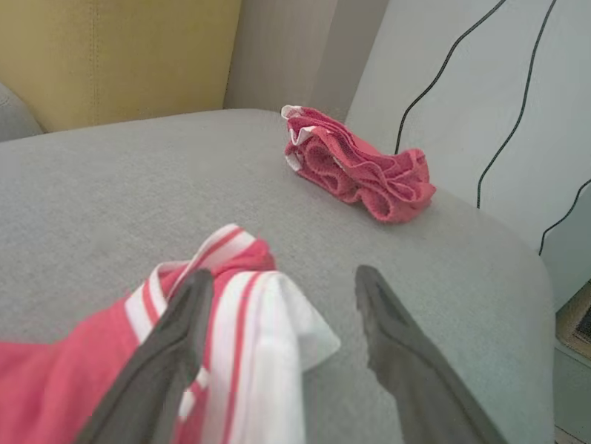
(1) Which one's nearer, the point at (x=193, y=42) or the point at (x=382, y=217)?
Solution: The point at (x=382, y=217) is the nearer one.
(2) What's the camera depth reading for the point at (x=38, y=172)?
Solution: 261 millimetres, roughly.
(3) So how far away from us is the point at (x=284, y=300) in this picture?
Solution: About 147 millimetres.
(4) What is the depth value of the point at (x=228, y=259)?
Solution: 179 millimetres or so.
